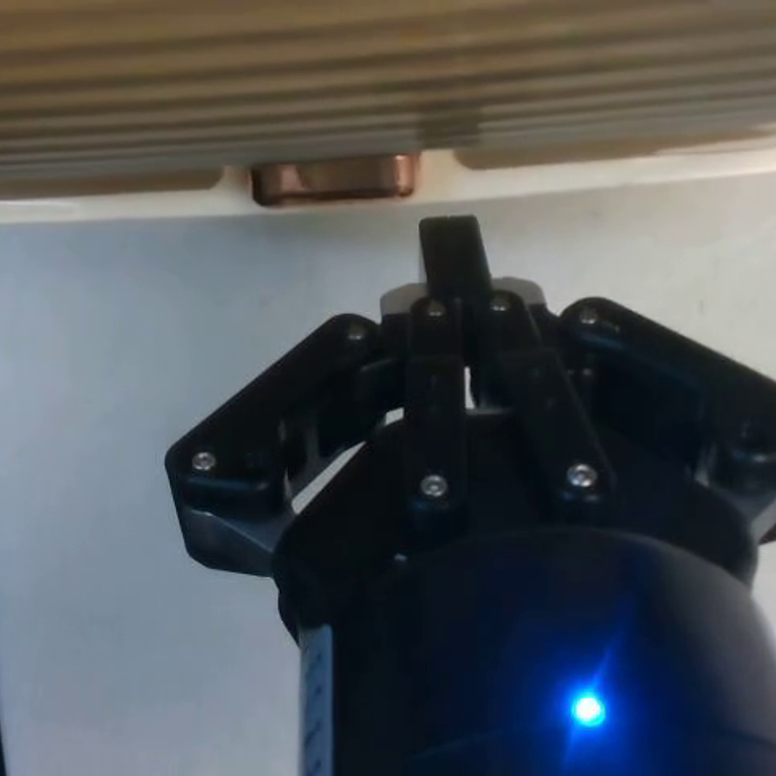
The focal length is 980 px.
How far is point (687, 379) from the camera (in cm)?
17.2
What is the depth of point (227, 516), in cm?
16.3
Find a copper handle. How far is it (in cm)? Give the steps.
Position in the image: (333, 178)
Opposite edges: (251, 185), (416, 174)
Size in pixels = sqrt((416 - 251)^2 + (185 - 174)^2) = 165 px
Real size: about 4.4 cm
Depth = focal length * real size / size in pixels = 980 * 4.4 / 165 = 26.1 cm
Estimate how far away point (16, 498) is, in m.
0.479
